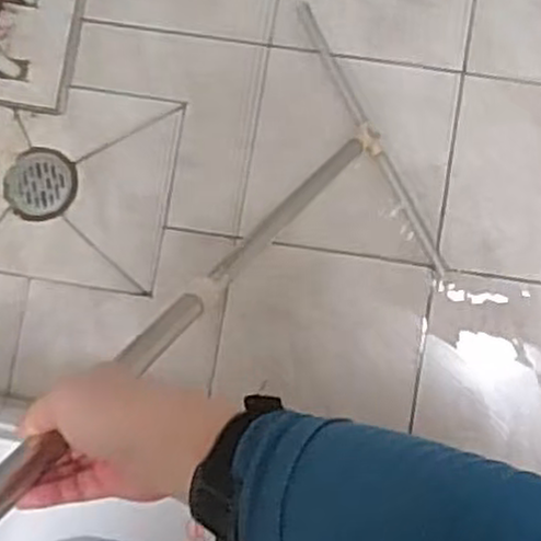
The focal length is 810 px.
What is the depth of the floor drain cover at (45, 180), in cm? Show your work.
Edge pixels: (3, 184), (78, 184)
Physical size ≈ 11.5 cm
Size in pixels = 78 − 3 = 75 px
Distance from the camera = focal length × physical size ÷ size in pixels = 810 × 11.5 ÷ 75 = 124.2 cm
